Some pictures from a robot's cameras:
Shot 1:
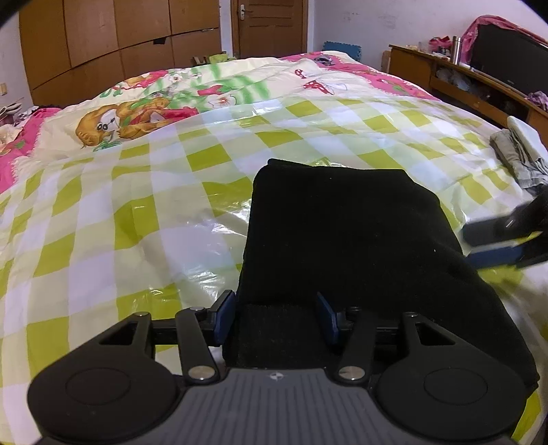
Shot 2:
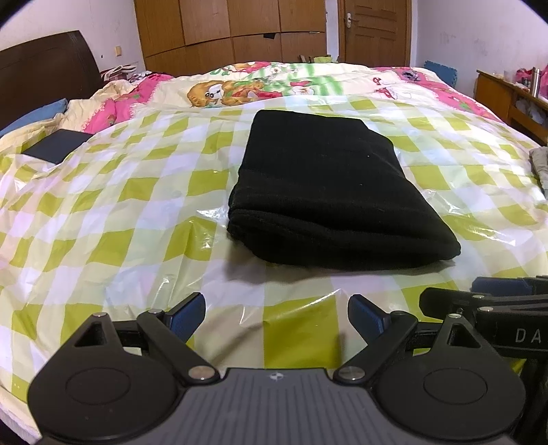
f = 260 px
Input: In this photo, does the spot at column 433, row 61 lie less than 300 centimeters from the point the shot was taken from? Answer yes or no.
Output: Yes
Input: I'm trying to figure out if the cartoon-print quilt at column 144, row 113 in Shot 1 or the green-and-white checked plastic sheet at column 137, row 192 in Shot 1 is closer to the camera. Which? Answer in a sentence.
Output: The green-and-white checked plastic sheet sits closer.
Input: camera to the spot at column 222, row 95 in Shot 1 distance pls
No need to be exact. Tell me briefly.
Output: About 50 centimeters from the camera.
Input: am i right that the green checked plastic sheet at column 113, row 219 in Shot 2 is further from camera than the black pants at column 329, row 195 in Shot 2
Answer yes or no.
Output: Yes
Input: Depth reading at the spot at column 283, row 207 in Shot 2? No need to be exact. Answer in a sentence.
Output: It's roughly 19 centimeters from the lens.
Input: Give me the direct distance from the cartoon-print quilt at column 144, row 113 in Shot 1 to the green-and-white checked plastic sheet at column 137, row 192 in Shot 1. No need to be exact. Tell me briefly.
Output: ~33 centimeters
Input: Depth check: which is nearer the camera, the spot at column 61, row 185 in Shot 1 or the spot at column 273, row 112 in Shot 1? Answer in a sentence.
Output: The spot at column 61, row 185 in Shot 1 is closer.
